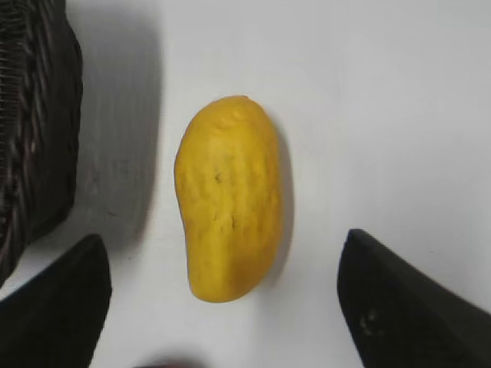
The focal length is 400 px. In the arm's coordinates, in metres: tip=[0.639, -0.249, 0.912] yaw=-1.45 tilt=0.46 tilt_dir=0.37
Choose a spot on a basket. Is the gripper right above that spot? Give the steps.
Basket: pixel (34, 182)
Spot straight below the gripper: (241, 238)
Error right in the picture ≈ -0.089 m
Error up in the picture ≈ 0.027 m
Picture right, in the arm's axes = (cos(yaw), sin(yaw)) = (cos(-1.45), sin(-1.45)) = (0.121, -0.993)
Picture up, in the arm's axes = (-sin(yaw), cos(yaw)) = (0.993, 0.121)
Move = error right * picture right + error up * picture up = -0.089 * (0.121, -0.993) + 0.027 * (0.993, 0.121) = (0.016, 0.092) m
Target = tip + move = (0.639, -0.249) + (0.016, 0.092) = (0.655, -0.157) m
Length of the move = sqrt(0.016^2 + 0.092^2) = 0.093 m
Lined up (within 0.02 m)? 0.093 >= 0.02, so no
